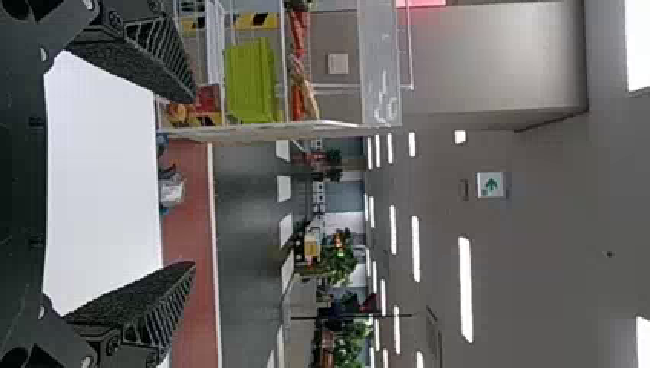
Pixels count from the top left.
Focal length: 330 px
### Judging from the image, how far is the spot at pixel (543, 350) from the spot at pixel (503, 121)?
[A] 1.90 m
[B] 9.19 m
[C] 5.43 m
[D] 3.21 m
A

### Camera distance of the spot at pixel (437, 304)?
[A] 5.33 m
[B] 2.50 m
A

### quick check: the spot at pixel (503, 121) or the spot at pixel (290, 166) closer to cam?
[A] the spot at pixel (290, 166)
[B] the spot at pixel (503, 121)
B

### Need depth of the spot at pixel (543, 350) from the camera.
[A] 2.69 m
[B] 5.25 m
A

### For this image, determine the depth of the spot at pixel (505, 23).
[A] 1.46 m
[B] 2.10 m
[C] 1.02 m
B

